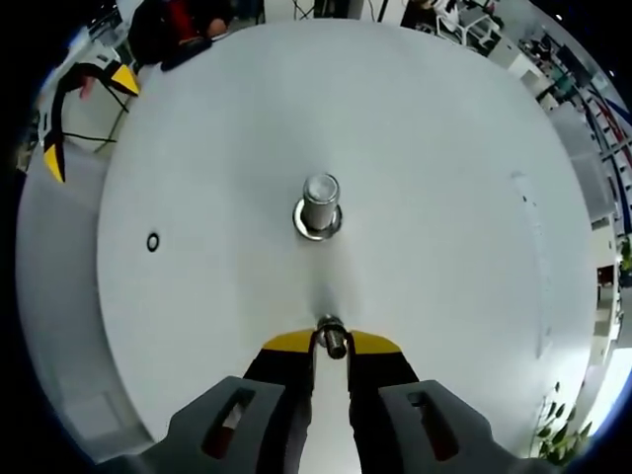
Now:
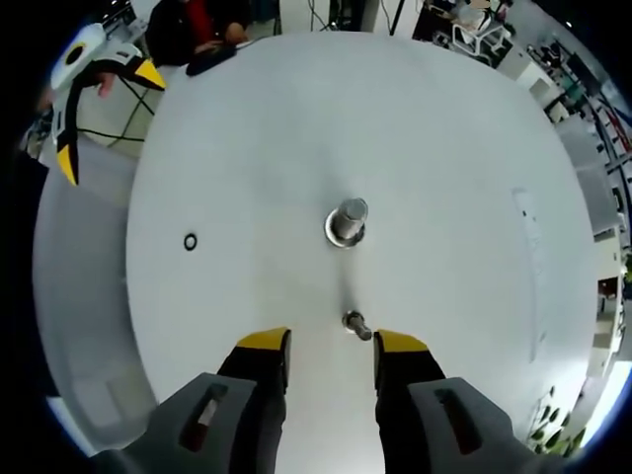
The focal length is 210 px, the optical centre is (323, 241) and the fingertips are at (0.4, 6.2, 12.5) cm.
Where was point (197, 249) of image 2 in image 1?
[161, 250]
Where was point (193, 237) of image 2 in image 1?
[155, 237]
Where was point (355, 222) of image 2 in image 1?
[325, 206]
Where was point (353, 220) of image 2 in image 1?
[321, 203]
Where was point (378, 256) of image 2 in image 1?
[361, 249]
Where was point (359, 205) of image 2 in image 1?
[327, 183]
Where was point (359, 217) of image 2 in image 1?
[329, 198]
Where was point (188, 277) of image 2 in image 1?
[154, 281]
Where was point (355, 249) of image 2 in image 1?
[333, 241]
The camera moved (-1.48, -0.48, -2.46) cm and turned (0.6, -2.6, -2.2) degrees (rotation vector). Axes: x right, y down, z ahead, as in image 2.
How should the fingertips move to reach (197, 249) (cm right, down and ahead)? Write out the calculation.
In image 1: (161, 250)
Lens distortion: too large to triangulate
Estimated depth ≈ 19.0 cm
Right of the camera ≈ -13.0 cm
Down from the camera ≈ 0.8 cm
Offset = (right, down, depth) - fingertips = (-13.0, 0.8, 19.0) - (0.4, 6.2, 12.5) = (-13.4, -5.4, 6.5) cm
Would closing now pinch that exact spot? no
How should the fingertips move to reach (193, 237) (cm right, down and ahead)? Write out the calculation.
In image 1: (155, 237)
Lens distortion: too large to triangulate
Estimated depth ≈ 19.2 cm
Right of the camera ≈ -13.8 cm
Down from the camera ≈ -0.4 cm
Offset = (right, down, depth) - fingertips = (-13.8, -0.4, 19.2) - (0.4, 6.2, 12.5) = (-14.2, -6.6, 6.7) cm
Would closing now pinch that exact spot? no
